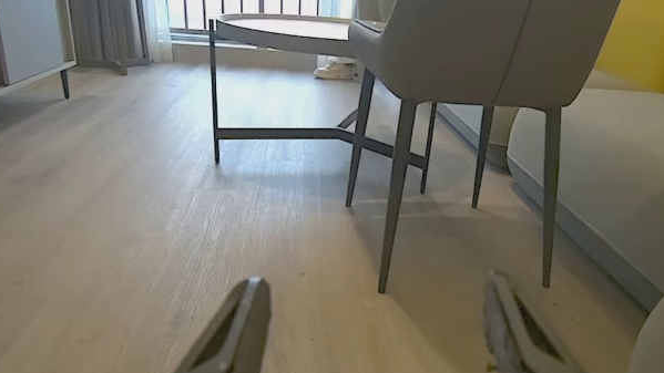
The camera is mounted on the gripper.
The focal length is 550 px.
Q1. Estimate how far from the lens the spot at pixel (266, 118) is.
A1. Its depth is about 8.4ft.

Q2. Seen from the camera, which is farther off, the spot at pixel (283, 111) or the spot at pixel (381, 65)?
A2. The spot at pixel (283, 111).

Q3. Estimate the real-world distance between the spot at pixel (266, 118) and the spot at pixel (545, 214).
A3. Approximately 5.3ft.

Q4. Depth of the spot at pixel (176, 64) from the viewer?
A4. It's roughly 12.6ft from the lens.

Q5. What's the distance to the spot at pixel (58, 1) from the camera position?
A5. Close to 8.4ft.

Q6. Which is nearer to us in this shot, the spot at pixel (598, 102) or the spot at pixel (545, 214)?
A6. The spot at pixel (545, 214) is closest.

